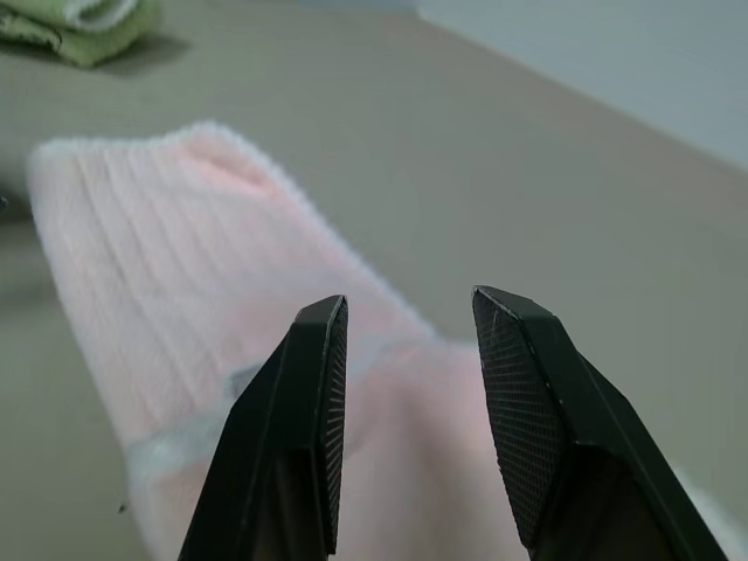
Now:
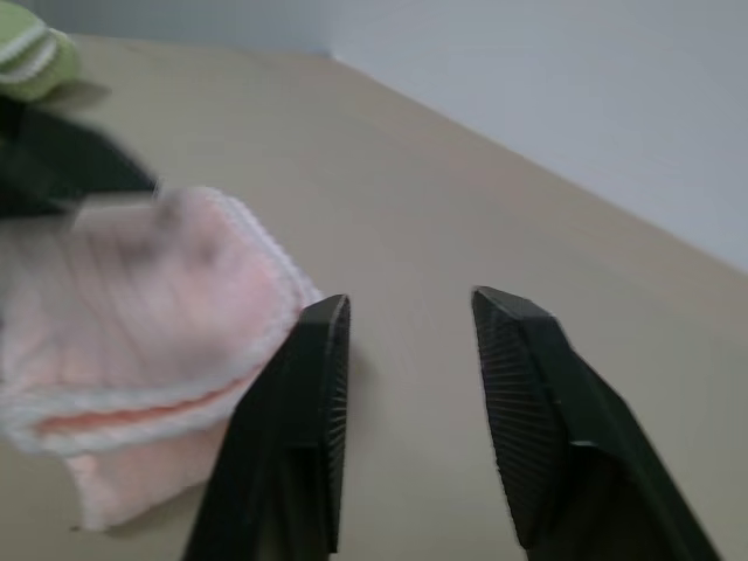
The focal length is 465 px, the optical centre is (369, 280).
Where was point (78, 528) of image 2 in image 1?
[124, 508]
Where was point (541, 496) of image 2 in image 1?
on the gripper
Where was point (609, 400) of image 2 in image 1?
on the gripper
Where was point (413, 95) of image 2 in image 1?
[506, 53]
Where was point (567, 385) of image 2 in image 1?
on the gripper
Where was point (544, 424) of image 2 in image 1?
on the gripper
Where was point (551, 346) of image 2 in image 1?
on the gripper
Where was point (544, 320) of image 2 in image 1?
on the gripper
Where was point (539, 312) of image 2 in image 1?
on the gripper
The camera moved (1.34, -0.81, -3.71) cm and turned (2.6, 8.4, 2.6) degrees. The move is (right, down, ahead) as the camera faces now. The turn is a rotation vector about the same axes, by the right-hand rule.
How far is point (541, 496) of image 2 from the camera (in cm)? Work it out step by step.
Match in image 1: it moves with the camera, so can't triangulate
Depth: about 6.5 cm
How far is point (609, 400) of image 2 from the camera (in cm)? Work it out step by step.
Match in image 1: it moves with the camera, so can't triangulate
Depth: about 6.3 cm
